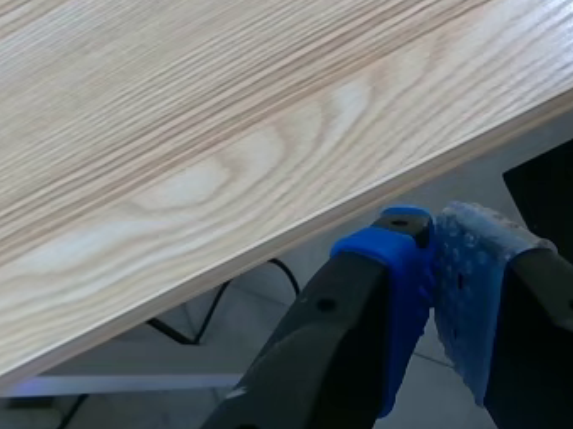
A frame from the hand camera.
How far into the scene is point (563, 306), counting from the camera? Roughly is fine.
Roughly 8 cm from the viewpoint.
Depth of point (443, 120) from the viewer? Roughly is fine.
Somewhere near 19 cm.
Need depth of point (120, 159) from the camera. Roughly is fine.
About 23 cm from the camera.
Find the depth of point (448, 75). Roughly is fine.
That's 19 cm.
Need depth of point (332, 88) from the camera. Roughly is fine.
Estimated at 21 cm.
closer one? point (188, 205) / point (300, 423)
Point (300, 423), I think.
Can you measure point (332, 88) to point (563, 306)? Roughly is fine.
Roughly 13 cm.
